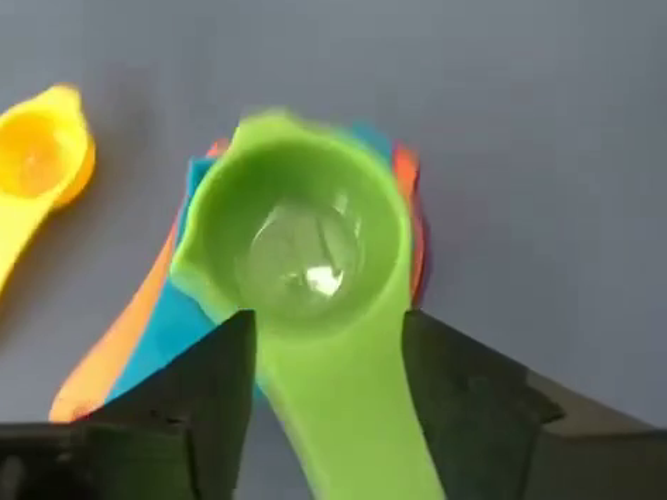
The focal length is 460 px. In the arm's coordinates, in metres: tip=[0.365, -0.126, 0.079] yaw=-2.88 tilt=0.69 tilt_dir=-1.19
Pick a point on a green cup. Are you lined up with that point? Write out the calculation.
Green cup: pixel (299, 253)
Spot straight below the gripper: (332, 343)
Offset right in the picture ≈ -0.010 m
Offset up in the picture ≈ 0.032 m
Picture right, in the arm's axes = (cos(yaw), sin(yaw)) = (cos(-2.88), sin(-2.88)) = (-0.966, -0.259)
Picture up, in the arm's axes = (-sin(yaw), cos(yaw)) = (0.259, -0.966)
Move = offset right × picture right + offset up × picture up = -0.010 × (-0.966, -0.259) + 0.032 × (0.259, -0.966) = (0.018, -0.028) m
Target = tip + move = (0.365, -0.126) + (0.018, -0.028) = (0.383, -0.154) m
Distance to move = √(0.018² + (-0.028)²) = 0.033 m
Lined up (within 0.02 m)? 0.033 ≥ 0.02, so no
